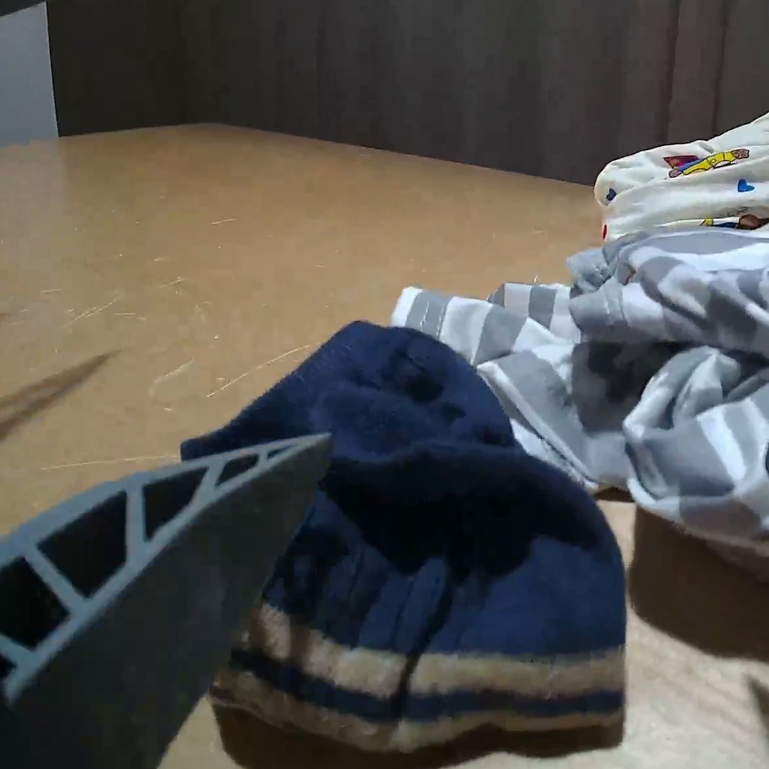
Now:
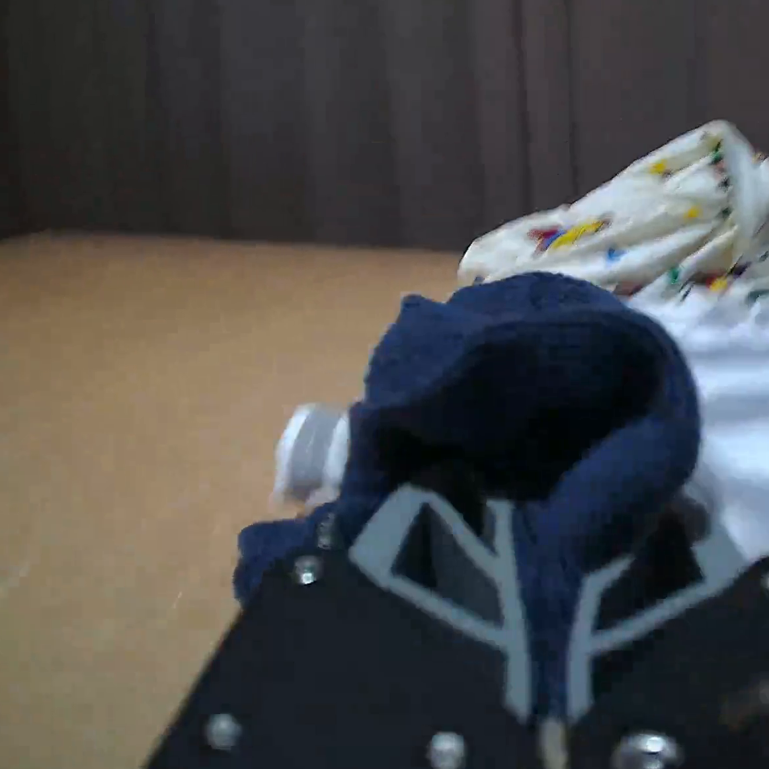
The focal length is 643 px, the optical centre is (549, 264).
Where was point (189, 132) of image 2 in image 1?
[347, 50]
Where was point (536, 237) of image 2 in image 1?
[672, 162]
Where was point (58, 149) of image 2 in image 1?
[223, 53]
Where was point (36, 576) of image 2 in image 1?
[189, 378]
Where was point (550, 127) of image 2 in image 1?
[694, 82]
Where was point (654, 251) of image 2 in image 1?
out of view
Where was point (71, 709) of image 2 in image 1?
hidden
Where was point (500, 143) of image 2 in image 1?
[642, 92]
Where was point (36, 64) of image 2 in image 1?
out of view
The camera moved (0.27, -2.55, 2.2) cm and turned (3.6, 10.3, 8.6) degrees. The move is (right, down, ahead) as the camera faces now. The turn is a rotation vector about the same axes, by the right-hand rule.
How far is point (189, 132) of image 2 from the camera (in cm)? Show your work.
Match in image 1: (347, 50)
Lens distortion: too large to triangulate
Depth by eye ≈ 140.2 cm
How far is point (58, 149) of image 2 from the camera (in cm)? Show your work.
Match in image 1: (223, 53)
Lens distortion: too large to triangulate
Depth by eye ≈ 162.1 cm
